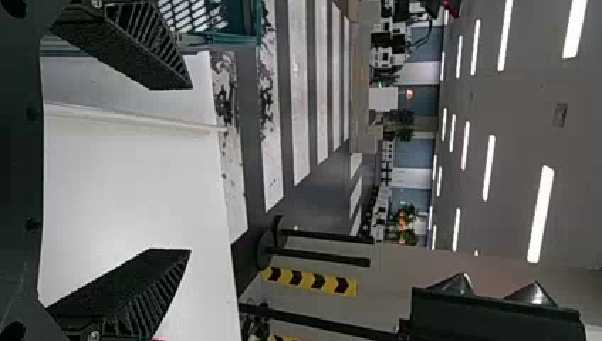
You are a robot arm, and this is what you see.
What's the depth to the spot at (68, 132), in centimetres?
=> 32.0 cm
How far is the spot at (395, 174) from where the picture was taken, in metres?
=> 14.057 m
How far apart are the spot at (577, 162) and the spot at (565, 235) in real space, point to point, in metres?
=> 0.721 m
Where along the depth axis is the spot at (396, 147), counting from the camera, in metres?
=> 13.896 m
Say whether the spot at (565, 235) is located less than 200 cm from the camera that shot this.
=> Nope
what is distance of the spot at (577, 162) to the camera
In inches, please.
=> 114.7 in
